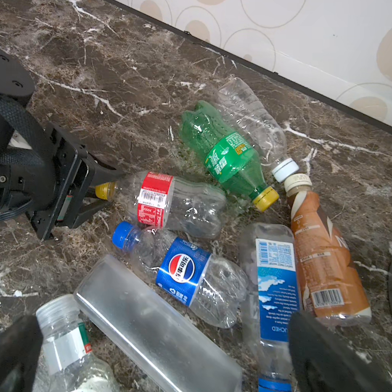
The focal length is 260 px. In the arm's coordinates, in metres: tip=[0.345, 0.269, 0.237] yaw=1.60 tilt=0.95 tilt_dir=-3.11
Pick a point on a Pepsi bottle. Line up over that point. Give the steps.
Pepsi bottle: at (187, 270)
Where the gripper would land: (162, 325)
Offset right in the picture ≈ 0.025 m
Offset up in the picture ≈ 0.046 m
Picture right, in the arm's axes = (cos(yaw), sin(yaw)) = (cos(1.60), sin(1.60)) = (-0.029, 1.000)
Picture up, in the arm's axes = (-sin(yaw), cos(yaw)) = (-1.000, -0.029)
Move = offset right * picture right + offset up * picture up = 0.025 * (-0.029, 1.000) + 0.046 * (-1.000, -0.029) = (-0.047, 0.024) m
Goal = tip + move = (0.345, 0.269) + (-0.047, 0.024) = (0.298, 0.293) m
Distance to move = sqrt((-0.047)^2 + 0.024^2) = 0.053 m
Lined up to begin with (within 0.02 m)? 0.053 >= 0.02, so no
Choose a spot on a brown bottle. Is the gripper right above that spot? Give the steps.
Brown bottle: at (321, 259)
Where the gripper would land: (162, 325)
Offset right in the picture ≈ 0.168 m
Offset up in the picture ≈ 0.056 m
Picture right, in the arm's axes = (cos(yaw), sin(yaw)) = (cos(1.60), sin(1.60)) = (-0.029, 1.000)
Picture up, in the arm's axes = (-sin(yaw), cos(yaw)) = (-1.000, -0.029)
Move = offset right * picture right + offset up * picture up = 0.168 * (-0.029, 1.000) + 0.056 * (-1.000, -0.029) = (-0.061, 0.166) m
Goal = tip + move = (0.345, 0.269) + (-0.061, 0.166) = (0.284, 0.435) m
Distance to move = sqrt((-0.061)^2 + 0.166^2) = 0.177 m
Lined up (within 0.02 m)? 0.177 >= 0.02, so no
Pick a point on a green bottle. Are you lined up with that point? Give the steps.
Green bottle: at (226, 156)
Where the gripper would land: (162, 325)
Offset right in the picture ≈ 0.081 m
Offset up in the picture ≈ 0.173 m
Picture right, in the arm's axes = (cos(yaw), sin(yaw)) = (cos(1.60), sin(1.60)) = (-0.029, 1.000)
Picture up, in the arm's axes = (-sin(yaw), cos(yaw)) = (-1.000, -0.029)
Move = offset right * picture right + offset up * picture up = 0.081 * (-0.029, 1.000) + 0.173 * (-1.000, -0.029) = (-0.175, 0.076) m
Goal = tip + move = (0.345, 0.269) + (-0.175, 0.076) = (0.170, 0.345) m
Distance to move = sqrt((-0.175)^2 + 0.076^2) = 0.191 m
Lined up (within 0.02 m)? 0.191 >= 0.02, so no
